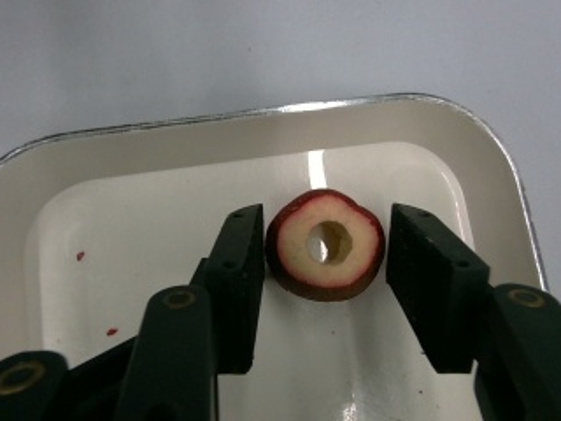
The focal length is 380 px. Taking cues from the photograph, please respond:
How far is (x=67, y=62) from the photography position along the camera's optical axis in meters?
0.12

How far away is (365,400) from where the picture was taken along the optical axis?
0.357 ft

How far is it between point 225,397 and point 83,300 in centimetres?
4.9

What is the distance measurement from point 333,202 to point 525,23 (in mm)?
104

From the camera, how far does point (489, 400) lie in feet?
0.20

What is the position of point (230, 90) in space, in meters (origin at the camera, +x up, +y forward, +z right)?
(0.039, 0.124, -0.016)

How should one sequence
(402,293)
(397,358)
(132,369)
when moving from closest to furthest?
(132,369) → (402,293) → (397,358)

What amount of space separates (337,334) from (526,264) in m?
0.06

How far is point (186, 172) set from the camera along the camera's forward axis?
118 millimetres

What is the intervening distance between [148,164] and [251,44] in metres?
0.05

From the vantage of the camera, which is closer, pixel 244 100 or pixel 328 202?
pixel 328 202

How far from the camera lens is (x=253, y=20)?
12.9 centimetres

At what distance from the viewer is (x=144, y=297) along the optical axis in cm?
11.2

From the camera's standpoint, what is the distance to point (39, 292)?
11.1cm

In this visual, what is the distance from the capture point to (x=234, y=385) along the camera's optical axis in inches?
4.27

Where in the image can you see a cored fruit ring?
[323, 242]

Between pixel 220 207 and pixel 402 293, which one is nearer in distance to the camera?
pixel 402 293

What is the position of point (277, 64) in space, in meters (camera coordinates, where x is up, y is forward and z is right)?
(0.049, 0.126, -0.001)
